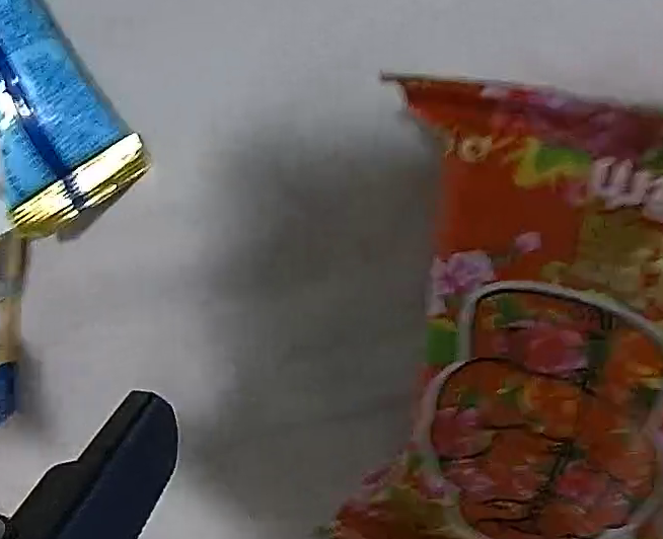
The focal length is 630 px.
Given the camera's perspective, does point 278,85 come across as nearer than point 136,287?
Yes

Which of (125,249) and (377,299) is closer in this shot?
(377,299)

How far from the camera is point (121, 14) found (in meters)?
0.141

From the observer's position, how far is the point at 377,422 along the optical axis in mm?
147

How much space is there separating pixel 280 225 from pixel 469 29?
5.9 centimetres

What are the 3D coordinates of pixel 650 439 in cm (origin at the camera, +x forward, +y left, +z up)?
(9.9, -5.6, -3.2)

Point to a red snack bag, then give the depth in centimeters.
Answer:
(590, 347), 10.1 centimeters

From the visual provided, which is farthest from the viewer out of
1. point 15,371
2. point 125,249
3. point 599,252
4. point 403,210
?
point 15,371

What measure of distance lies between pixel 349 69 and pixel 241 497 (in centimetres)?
12.3

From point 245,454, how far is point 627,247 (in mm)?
117

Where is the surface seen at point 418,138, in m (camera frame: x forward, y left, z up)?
(0.121, -0.017, 0.026)

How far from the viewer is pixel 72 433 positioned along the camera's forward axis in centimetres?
20.0

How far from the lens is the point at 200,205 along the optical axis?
147 millimetres

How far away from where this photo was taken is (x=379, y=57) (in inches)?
4.66

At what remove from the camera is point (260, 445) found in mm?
164

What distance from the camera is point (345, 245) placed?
13.5cm

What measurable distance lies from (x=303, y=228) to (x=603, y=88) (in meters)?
0.070

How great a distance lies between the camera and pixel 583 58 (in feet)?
0.335
